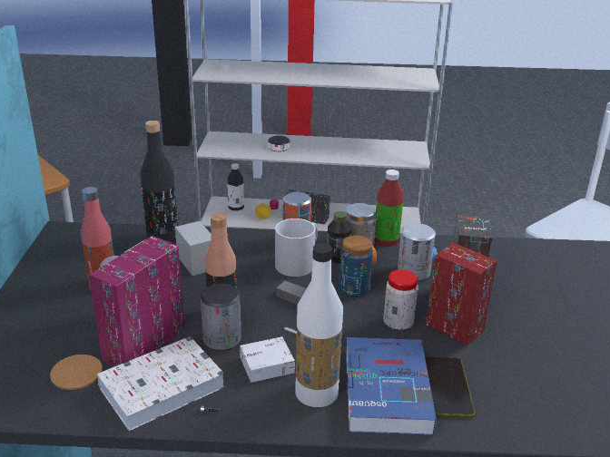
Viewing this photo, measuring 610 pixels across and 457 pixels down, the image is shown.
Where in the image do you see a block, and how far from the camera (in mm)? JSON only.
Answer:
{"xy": [192, 246], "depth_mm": 1546}

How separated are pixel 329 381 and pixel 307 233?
47.7 centimetres

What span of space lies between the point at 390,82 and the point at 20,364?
1.681 meters

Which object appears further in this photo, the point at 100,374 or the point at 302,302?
the point at 100,374

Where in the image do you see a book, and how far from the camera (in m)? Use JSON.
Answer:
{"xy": [388, 387], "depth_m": 1.235}

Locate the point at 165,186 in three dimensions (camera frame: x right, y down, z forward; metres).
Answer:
(-0.314, -0.095, 1.603)

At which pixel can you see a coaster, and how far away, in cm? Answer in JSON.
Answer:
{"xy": [75, 372], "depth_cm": 129.5}

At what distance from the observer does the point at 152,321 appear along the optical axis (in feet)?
4.320

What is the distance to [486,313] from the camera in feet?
4.613

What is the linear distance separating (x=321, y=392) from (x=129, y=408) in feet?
1.060

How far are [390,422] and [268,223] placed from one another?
1745mm

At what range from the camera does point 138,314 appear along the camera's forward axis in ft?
4.184

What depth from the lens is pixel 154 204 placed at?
1617 mm

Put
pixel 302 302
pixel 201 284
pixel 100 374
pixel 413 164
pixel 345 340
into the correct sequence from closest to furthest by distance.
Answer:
pixel 302 302 → pixel 100 374 → pixel 345 340 → pixel 201 284 → pixel 413 164

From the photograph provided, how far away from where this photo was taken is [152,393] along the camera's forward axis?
121.2 cm

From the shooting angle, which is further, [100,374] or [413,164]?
[413,164]

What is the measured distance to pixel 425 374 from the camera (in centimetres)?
126.7

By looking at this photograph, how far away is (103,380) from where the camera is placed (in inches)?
48.65

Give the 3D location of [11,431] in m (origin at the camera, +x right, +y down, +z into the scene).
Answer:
(-0.485, 0.335, 1.173)

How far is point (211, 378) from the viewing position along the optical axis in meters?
1.246
